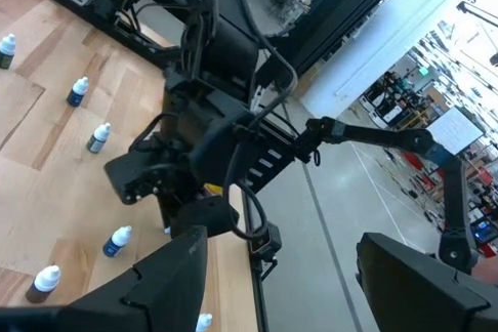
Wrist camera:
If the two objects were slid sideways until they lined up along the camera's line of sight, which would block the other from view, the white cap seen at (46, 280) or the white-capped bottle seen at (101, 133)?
The white cap
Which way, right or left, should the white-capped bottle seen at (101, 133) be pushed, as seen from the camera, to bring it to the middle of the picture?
Right
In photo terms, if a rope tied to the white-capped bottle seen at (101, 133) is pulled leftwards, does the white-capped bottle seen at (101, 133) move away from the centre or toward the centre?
Away from the centre
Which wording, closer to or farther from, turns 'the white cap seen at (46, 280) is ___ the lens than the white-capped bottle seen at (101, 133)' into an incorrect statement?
Farther from
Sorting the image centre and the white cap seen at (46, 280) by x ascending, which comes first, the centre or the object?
The object
